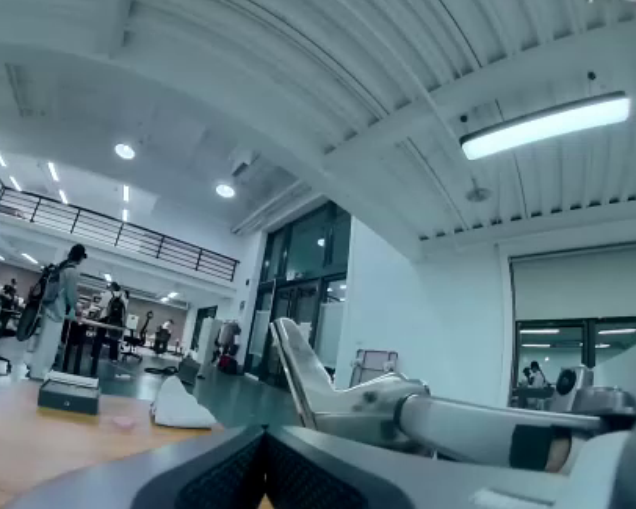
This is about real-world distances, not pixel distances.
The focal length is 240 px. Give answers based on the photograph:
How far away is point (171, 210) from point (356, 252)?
5419 mm

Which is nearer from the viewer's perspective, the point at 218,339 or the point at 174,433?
the point at 174,433

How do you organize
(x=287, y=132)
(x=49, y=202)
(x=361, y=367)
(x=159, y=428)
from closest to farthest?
(x=159, y=428), (x=287, y=132), (x=361, y=367), (x=49, y=202)

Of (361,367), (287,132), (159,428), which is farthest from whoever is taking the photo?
(361,367)

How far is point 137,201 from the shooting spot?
566.2 centimetres

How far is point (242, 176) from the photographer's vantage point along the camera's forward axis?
599.4 centimetres

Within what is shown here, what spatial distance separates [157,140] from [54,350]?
17.056 ft

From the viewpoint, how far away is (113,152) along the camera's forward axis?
464.3cm

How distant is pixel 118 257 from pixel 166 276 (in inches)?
55.81

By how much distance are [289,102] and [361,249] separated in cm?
284.1

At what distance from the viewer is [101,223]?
4758mm

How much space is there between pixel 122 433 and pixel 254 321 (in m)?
5.854

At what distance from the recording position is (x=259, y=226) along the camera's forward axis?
7041 millimetres

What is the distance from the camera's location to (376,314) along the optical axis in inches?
136.57

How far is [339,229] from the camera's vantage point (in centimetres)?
534.9

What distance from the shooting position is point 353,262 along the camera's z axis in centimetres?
417.3

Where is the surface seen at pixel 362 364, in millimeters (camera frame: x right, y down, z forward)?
(685, 1517, 3159)

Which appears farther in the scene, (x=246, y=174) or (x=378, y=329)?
(x=246, y=174)

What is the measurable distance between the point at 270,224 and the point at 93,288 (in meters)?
5.332

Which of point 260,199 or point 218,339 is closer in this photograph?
point 218,339

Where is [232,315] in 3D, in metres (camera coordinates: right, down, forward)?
(-2.457, 1.741, 6.377)

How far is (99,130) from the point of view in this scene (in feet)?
13.096

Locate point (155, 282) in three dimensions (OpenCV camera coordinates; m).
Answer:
(-4.497, 0.630, 5.597)
